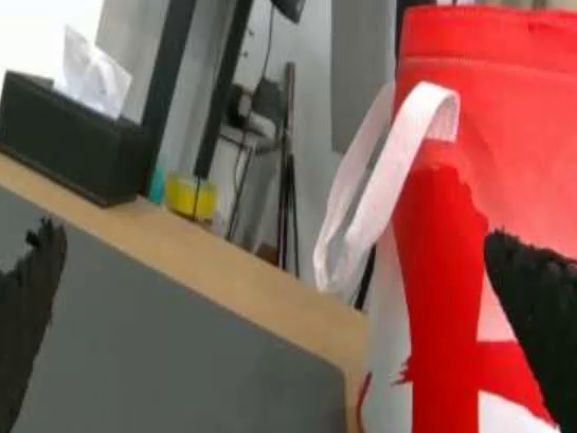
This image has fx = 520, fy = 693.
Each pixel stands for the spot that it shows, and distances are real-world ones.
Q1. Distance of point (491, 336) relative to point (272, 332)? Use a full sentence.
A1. A string stretched from point (272, 332) to point (491, 336) would measure 36.1 cm.

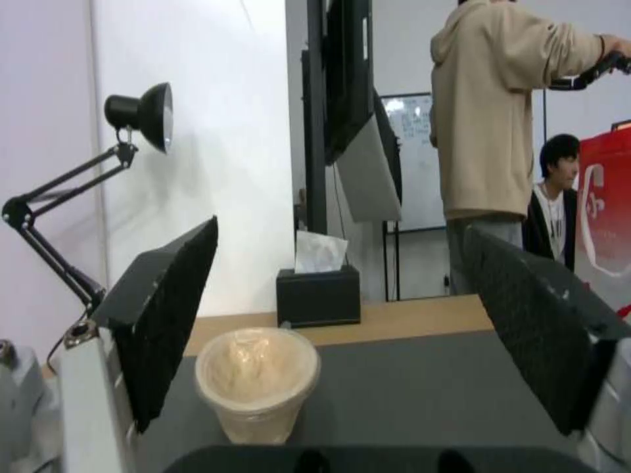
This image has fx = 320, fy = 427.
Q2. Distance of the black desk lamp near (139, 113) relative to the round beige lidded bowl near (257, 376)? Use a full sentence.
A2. A string stretched from the round beige lidded bowl near (257, 376) to the black desk lamp near (139, 113) would measure 52.6 cm.

